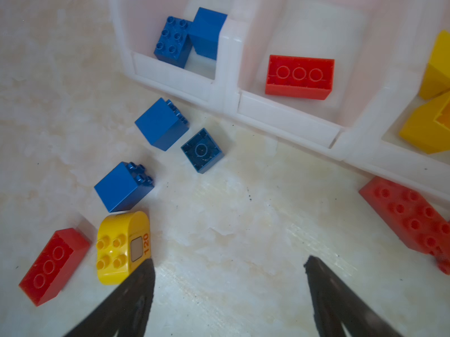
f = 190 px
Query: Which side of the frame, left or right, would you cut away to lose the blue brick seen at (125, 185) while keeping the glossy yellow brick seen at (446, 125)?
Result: left
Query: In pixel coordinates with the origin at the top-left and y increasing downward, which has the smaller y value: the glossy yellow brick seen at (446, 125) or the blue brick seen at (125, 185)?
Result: the glossy yellow brick
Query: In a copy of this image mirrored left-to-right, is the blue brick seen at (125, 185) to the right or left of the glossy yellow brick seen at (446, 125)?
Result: right
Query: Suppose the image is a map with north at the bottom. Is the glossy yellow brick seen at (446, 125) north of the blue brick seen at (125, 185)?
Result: no
